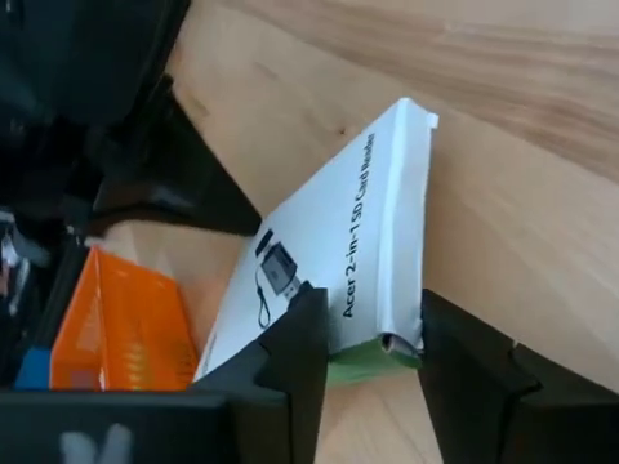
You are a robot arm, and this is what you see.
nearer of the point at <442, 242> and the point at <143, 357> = point at <442, 242>
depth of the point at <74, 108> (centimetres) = 12.1
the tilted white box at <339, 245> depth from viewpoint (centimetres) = 12.3
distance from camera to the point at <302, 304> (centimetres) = 9.2
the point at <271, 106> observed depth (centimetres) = 24.9
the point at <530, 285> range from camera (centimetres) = 11.1
